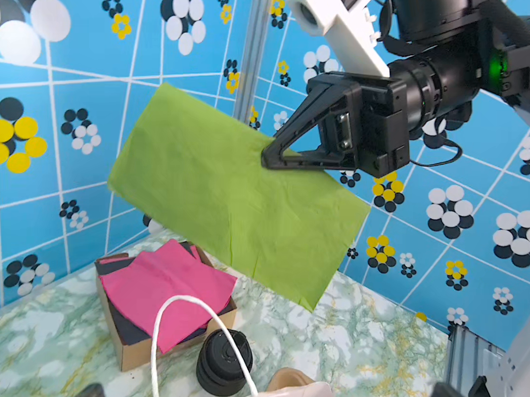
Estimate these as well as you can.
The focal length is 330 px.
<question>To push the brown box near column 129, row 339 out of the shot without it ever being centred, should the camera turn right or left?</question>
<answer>right</answer>
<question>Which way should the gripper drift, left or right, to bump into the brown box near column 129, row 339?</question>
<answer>left</answer>
